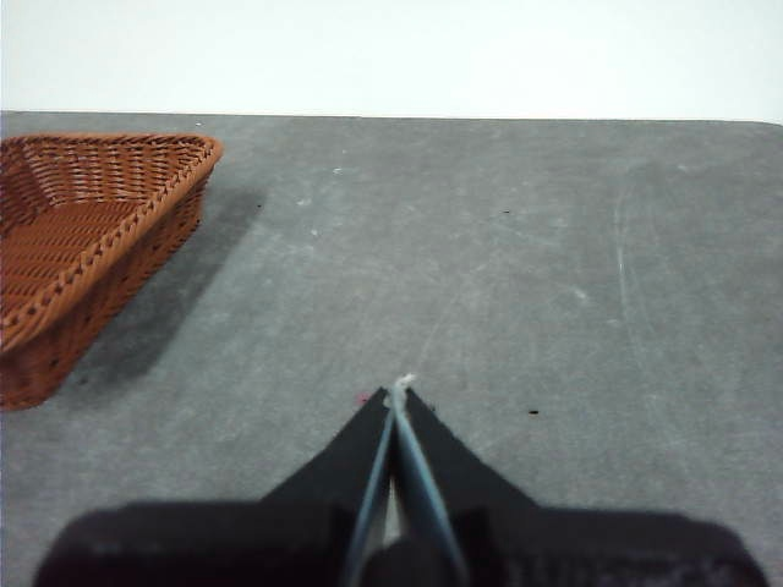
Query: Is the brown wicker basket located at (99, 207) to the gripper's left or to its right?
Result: left
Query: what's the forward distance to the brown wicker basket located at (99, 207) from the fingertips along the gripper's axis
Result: 349 mm
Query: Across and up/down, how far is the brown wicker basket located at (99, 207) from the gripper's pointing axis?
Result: left: 254 mm and down: 31 mm
